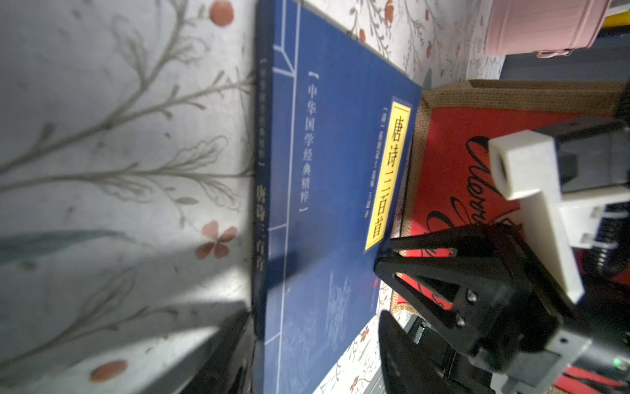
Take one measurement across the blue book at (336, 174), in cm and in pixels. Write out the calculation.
Real size ≈ 18.9 cm
Endpoints: (333, 364), (339, 29)
Size in the image = √((339 − 333)² + (364 − 29)²) = 335 px
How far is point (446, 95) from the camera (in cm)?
18.5
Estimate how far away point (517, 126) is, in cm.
16.3
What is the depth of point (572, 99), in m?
0.14
